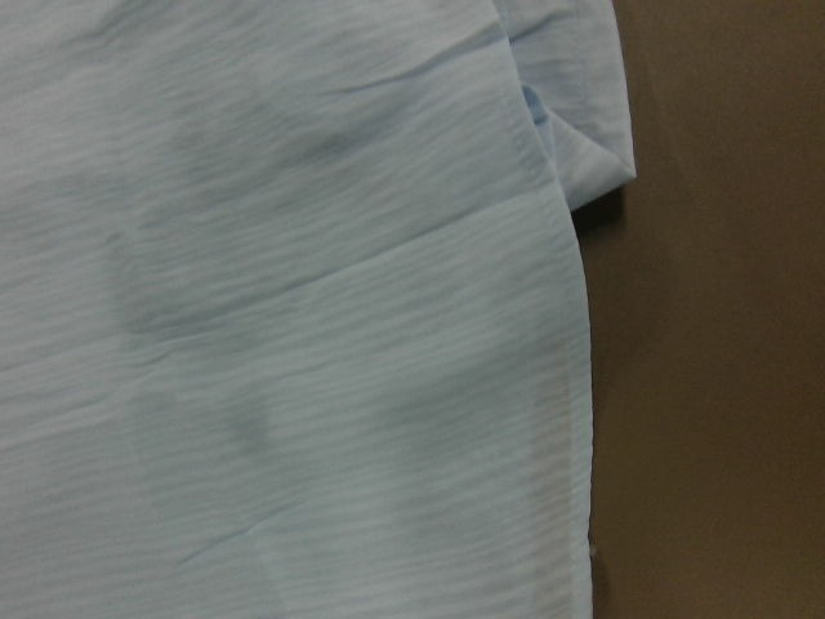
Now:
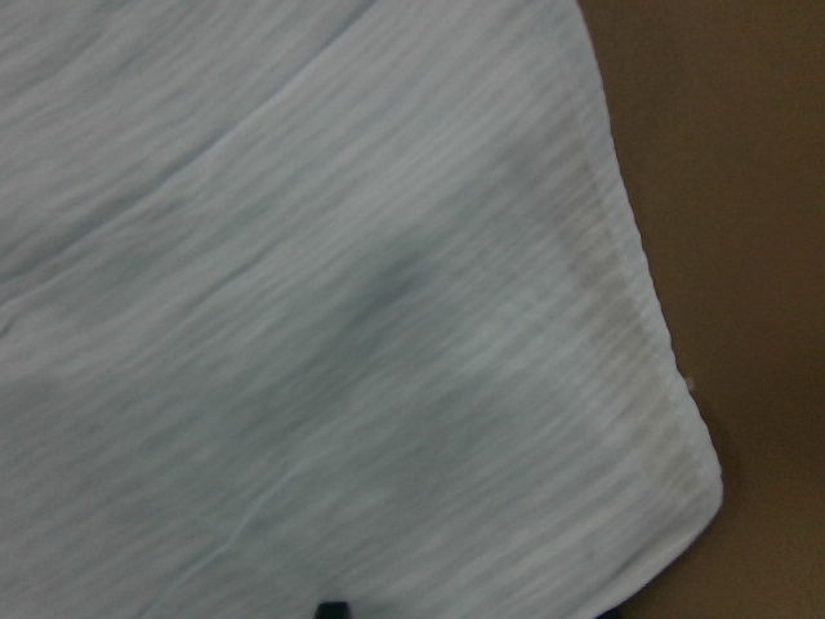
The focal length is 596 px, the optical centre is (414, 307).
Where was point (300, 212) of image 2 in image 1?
[360, 342]
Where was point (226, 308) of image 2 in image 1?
[293, 393]
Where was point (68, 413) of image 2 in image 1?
[181, 424]
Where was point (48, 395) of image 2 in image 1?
[173, 408]
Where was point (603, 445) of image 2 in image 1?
[509, 574]
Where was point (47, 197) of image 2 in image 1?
[208, 280]
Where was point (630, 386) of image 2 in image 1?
[542, 542]
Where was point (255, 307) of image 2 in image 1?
[311, 398]
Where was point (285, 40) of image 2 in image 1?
[387, 221]
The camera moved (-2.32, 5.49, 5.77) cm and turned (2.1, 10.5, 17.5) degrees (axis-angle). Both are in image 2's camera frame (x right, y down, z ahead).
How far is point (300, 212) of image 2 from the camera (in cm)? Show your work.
Match in image 1: (360, 342)
Lens distortion: small
With the camera's turn undone = (360, 342) rotated by (-2.1, -10.5, -17.5) degrees = (265, 397)
Parallax in y = 397 - 212 = 185 px
Pixels from centre = 397 - 307 = 90 px
Depth = (focal length × move down - pixels from centre × move ahead) / parallax = (596 × 5.49 - 90 × 5.77) / 185 = (3272.04 - 519.3) / 185 = 2752.74 / 185 = 14.9 cm
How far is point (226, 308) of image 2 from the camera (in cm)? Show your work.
Match in image 1: (293, 393)
Lens distortion: small
With the camera's turn undone = (293, 393) rotated by (-2.1, -10.5, -17.5) degrees = (212, 472)
Parallax in y = 472 - 308 = 164 px
Pixels from centre = 472 - 307 = 165 px
Depth = (focal length × move down - pixels from centre × move ahead) / parallax = (596 × 5.49 - 165 × 5.77) / 164 = (3272.04 - 952.05) / 164 = 2319.99 / 164 = 14.1 cm
